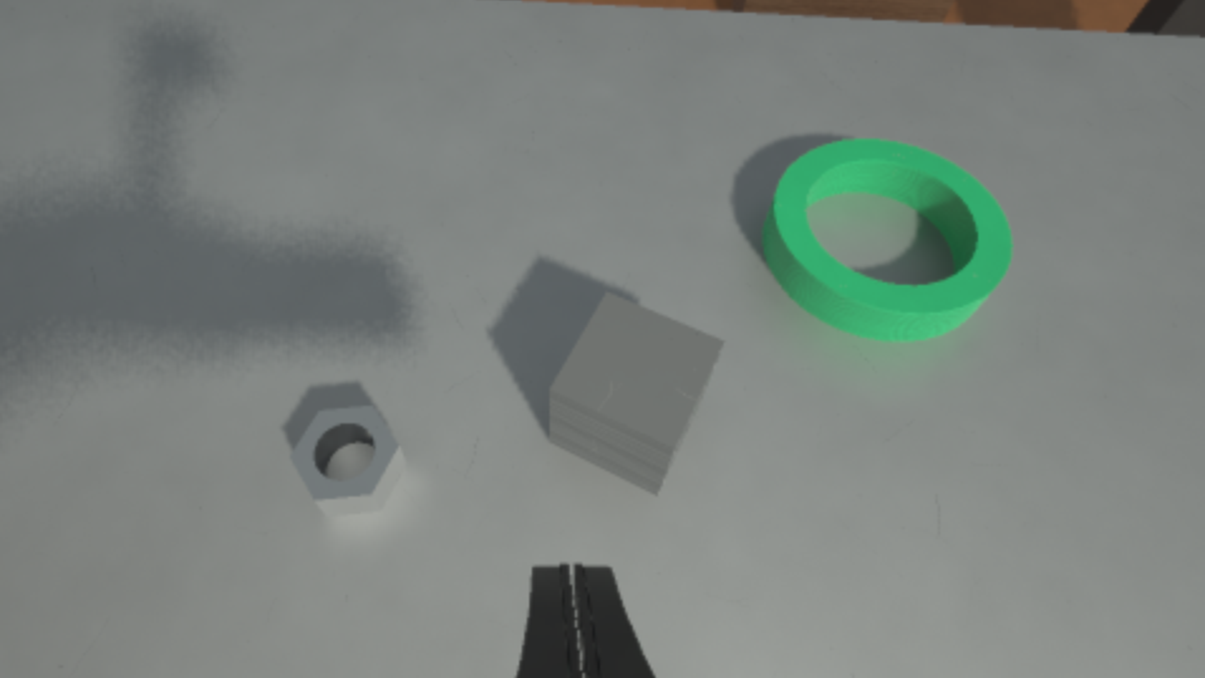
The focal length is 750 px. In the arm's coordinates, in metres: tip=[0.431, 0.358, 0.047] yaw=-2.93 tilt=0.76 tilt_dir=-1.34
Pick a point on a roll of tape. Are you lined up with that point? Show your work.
Roll of tape: pixel (906, 185)
Spot straight below the gripper: (560, 669)
Gap right in the picture ≈ 0.180 m
Gap up in the picture ≈ 0.220 m
Picture right, in the arm's axes = (cos(yaw), sin(yaw)) = (cos(-2.93), sin(-2.93)) = (-0.978, -0.210)
Picture up, in the arm's axes = (-sin(yaw), cos(yaw)) = (0.210, -0.978)
Move = gap right · picture right + gap up · picture up = 0.180 · (-0.978, -0.210) + 0.220 · (0.210, -0.978) = (-0.130, -0.253) m
Target = tip + move = (0.431, 0.358) + (-0.130, -0.253) = (0.301, 0.105) m
Distance to move = √((-0.130)² + (-0.253)²) = 0.284 m
Lined up (within 0.02 m)? 0.284 ≥ 0.02, so no
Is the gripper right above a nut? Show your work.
Nut: pixel (339, 437)
Spot straight below the gripper: (560, 669)
Gap right in the picture ≈ -0.091 m
Gap up in the picture ≈ 0.088 m
Picture right, in the arm's axes = (cos(yaw), sin(yaw)) = (cos(-2.93), sin(-2.93)) = (-0.978, -0.210)
Picture up, in the arm's axes = (-sin(yaw), cos(yaw)) = (0.210, -0.978)
Move = gap right · picture right + gap up · picture up = -0.091 · (-0.978, -0.210) + 0.088 · (0.210, -0.978) = (0.107, -0.067) m
Target = tip + move = (0.431, 0.358) + (0.107, -0.067) = (0.538, 0.291) m
Distance to move = √(0.107² + (-0.067)²) = 0.126 m
Lined up (within 0.02 m)? 0.126 ≥ 0.02, so no
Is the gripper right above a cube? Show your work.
Cube: pixel (631, 391)
Spot straight below the gripper: (560, 669)
Gap right in the picture ≈ 0.028 m
Gap up in the picture ≈ 0.087 m
Picture right, in the arm's axes = (cos(yaw), sin(yaw)) = (cos(-2.93), sin(-2.93)) = (-0.978, -0.210)
Picture up, in the arm's axes = (-sin(yaw), cos(yaw)) = (0.210, -0.978)
Move = gap right · picture right + gap up · picture up = 0.028 · (-0.978, -0.210) + 0.087 · (0.210, -0.978) = (-0.009, -0.091) m
Target = tip + move = (0.431, 0.358) + (-0.009, -0.091) = (0.422, 0.267) m
Distance to move = √((-0.009)² + (-0.091)²) = 0.091 m
Lined up (within 0.02 m)? 0.091 ≥ 0.02, so no
